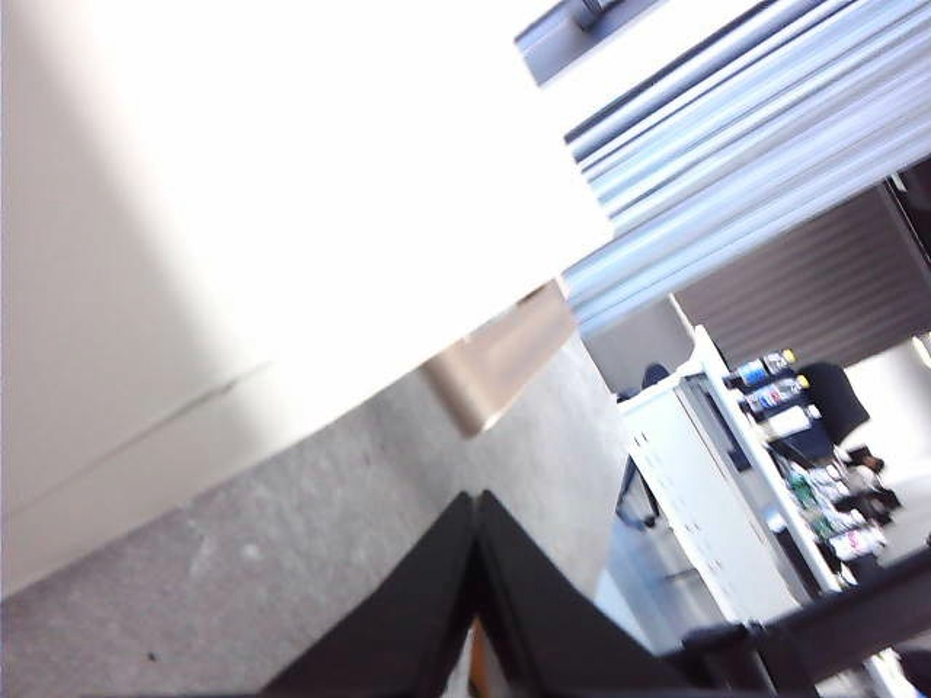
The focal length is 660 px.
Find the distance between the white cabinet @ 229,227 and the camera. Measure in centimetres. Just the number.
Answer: 10.7
